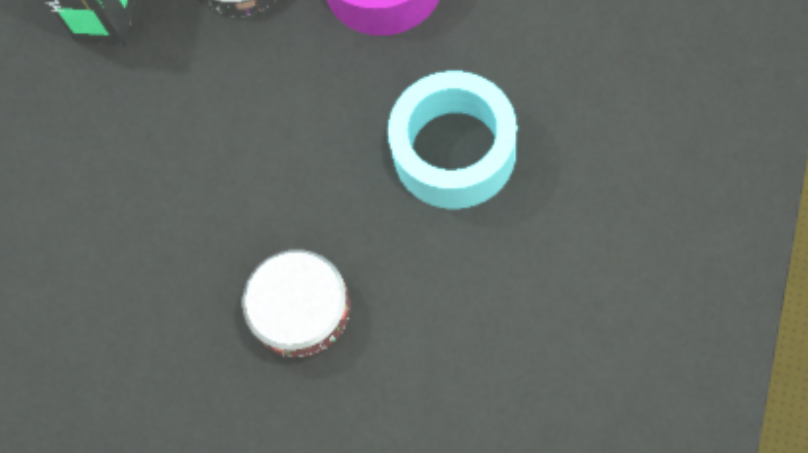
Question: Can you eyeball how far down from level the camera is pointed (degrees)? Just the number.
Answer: 70

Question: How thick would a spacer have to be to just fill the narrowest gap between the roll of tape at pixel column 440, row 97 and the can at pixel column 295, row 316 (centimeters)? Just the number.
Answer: 10

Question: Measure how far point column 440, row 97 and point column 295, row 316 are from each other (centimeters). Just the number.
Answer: 23

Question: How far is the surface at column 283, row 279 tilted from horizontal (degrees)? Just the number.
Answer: 0

